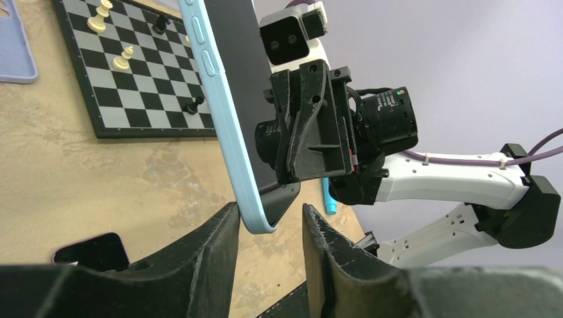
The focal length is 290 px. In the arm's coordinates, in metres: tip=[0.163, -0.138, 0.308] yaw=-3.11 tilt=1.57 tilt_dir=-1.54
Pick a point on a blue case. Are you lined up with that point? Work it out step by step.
Blue case: pixel (259, 223)
Spot straight below the gripper: (269, 208)
Offset right in the image ≈ -0.007 m
Offset up in the image ≈ -0.012 m
Image right, in the arm's axes = (cos(yaw), sin(yaw)) = (cos(-3.11), sin(-3.11)) = (-1.000, -0.032)
Image up, in the arm's axes = (-sin(yaw), cos(yaw)) = (0.032, -1.000)
Move = offset right × image right + offset up × image up = -0.007 × (-1.000, -0.032) + (-0.012) × (0.032, -1.000) = (0.007, 0.012) m
New position = tip + move = (0.163, -0.138) + (0.007, 0.012) = (0.170, -0.126) m
Distance to move = √(0.007² + 0.012²) = 0.014 m
Lined up (within 0.02 m)? 0.014 < 0.02, so yes
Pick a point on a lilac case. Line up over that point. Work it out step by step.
Lilac case: pixel (18, 69)
Spot straight below the gripper: (269, 208)
Offset right in the image ≈ -0.192 m
Offset up in the image ≈ 0.254 m
Image right, in the arm's axes = (cos(yaw), sin(yaw)) = (cos(-3.11), sin(-3.11)) = (-1.000, -0.032)
Image up, in the arm's axes = (-sin(yaw), cos(yaw)) = (0.032, -1.000)
Move = offset right × image right + offset up × image up = -0.192 × (-1.000, -0.032) + 0.254 × (0.032, -1.000) = (0.200, -0.248) m
New position = tip + move = (0.163, -0.138) + (0.200, -0.248) = (0.363, -0.386) m
Distance to move = √(0.200² + (-0.248)²) = 0.319 m
Already lined up (within 0.02 m)? 0.319 ≥ 0.02, so no
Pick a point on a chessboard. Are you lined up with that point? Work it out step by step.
Chessboard: pixel (137, 97)
Spot straight below the gripper: (269, 208)
Offset right in the image ≈ -0.059 m
Offset up in the image ≈ 0.310 m
Image right, in the arm's axes = (cos(yaw), sin(yaw)) = (cos(-3.11), sin(-3.11)) = (-1.000, -0.032)
Image up, in the arm's axes = (-sin(yaw), cos(yaw)) = (0.032, -1.000)
Move = offset right × image right + offset up × image up = -0.059 × (-1.000, -0.032) + 0.310 × (0.032, -1.000) = (0.069, -0.308) m
New position = tip + move = (0.163, -0.138) + (0.069, -0.308) = (0.232, -0.446) m
Distance to move = √(0.069² + (-0.308)²) = 0.316 m
Lined up (within 0.02 m)? 0.316 ≥ 0.02, so no
